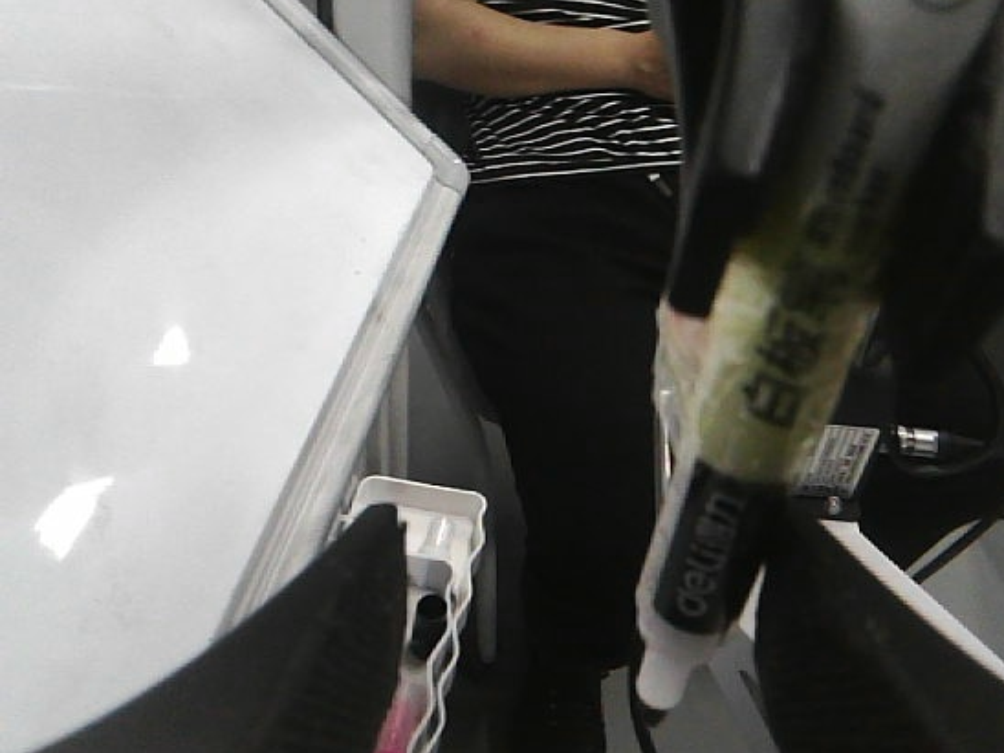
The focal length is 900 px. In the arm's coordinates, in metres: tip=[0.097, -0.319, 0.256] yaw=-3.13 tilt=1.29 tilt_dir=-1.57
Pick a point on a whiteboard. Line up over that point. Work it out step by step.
Whiteboard: pixel (167, 277)
Spot straight below the gripper: (584, 570)
Error right in the picture ≈ -0.131 m
Error up in the picture ≈ 0.178 m
Picture right, in the arm's axes = (cos(yaw), sin(yaw)) = (cos(-3.13), sin(-3.13)) = (-1.000, -0.012)
Picture up, in the arm's axes = (-sin(yaw), cos(yaw)) = (0.012, -1.000)
Move = error right · picture right + error up · picture up = -0.131 · (-1.000, -0.012) + 0.178 · (0.012, -1.000) = (0.133, -0.176) m
New position = tip + move = (0.097, -0.319) + (0.133, -0.176) = (0.230, -0.495) m
Length of the move = √(0.133² + (-0.176)²) = 0.221 m
Lined up to begin with (within 0.02 m)? 0.221 ≥ 0.02, so no
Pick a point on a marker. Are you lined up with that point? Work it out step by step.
Marker: pixel (770, 352)
Spot straight below the gripper: (584, 570)
Error right in the picture ≈ 0.015 m
Error up in the picture ≈ -0.004 m
Picture right, in the arm's axes = (cos(yaw), sin(yaw)) = (cos(-3.13), sin(-3.13)) = (-1.000, -0.012)
Picture up, in the arm's axes = (-sin(yaw), cos(yaw)) = (0.012, -1.000)
Move = error right · picture right + error up · picture up = 0.015 · (-1.000, -0.012) + (-0.004) · (0.012, -1.000) = (-0.015, 0.004) m
New position = tip + move = (0.097, -0.319) + (-0.015, 0.004) = (0.082, -0.315) m
Length of the move = √((-0.015)² + 0.004²) = 0.016 m
Lined up (within 0.02 m)? 0.016 < 0.02, so yes
